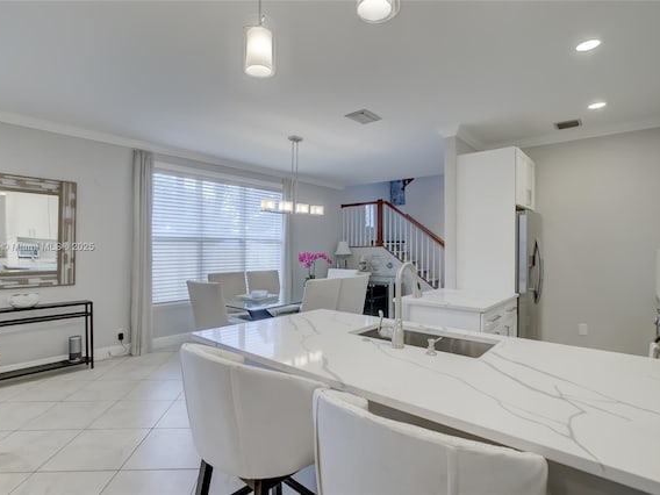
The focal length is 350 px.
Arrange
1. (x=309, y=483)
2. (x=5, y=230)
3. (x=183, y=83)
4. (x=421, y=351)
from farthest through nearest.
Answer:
1. (x=5, y=230)
2. (x=183, y=83)
3. (x=309, y=483)
4. (x=421, y=351)

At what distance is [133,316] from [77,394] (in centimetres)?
119

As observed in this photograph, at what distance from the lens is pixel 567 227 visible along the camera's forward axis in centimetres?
401

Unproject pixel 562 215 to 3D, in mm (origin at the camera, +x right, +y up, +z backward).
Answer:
(2597, 357, -4029)

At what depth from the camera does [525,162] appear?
12.1 ft

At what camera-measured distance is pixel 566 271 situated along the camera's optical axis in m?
4.01

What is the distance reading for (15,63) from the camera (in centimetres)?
234

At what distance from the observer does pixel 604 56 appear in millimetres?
2365

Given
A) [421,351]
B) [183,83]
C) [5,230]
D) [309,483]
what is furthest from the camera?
[5,230]

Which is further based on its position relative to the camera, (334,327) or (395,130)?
(395,130)

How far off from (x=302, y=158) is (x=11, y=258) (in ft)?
11.4

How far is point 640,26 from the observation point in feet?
6.77

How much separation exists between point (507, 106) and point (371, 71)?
56.7 inches

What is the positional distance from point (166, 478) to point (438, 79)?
316 cm

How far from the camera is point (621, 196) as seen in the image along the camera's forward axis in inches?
148

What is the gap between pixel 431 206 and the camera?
7.41 m

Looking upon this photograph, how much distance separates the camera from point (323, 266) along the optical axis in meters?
6.74

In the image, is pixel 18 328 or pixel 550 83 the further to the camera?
pixel 18 328

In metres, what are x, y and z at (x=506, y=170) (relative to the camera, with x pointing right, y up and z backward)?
(1.69, 0.74, -3.45)

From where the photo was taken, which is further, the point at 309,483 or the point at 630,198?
the point at 630,198

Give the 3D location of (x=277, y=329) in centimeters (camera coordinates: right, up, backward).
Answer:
(-29, -45, -193)

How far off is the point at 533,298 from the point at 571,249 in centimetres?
84

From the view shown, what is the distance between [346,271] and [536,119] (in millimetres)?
2985
